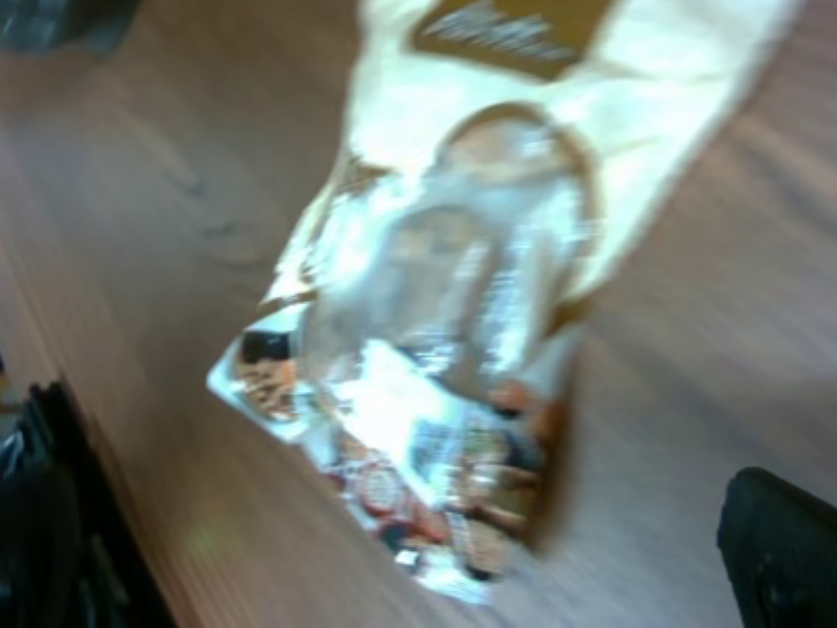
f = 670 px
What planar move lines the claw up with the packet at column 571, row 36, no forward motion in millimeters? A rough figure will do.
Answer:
52 mm right, 46 mm up
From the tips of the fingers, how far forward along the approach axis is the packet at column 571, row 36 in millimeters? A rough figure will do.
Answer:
around 150 mm
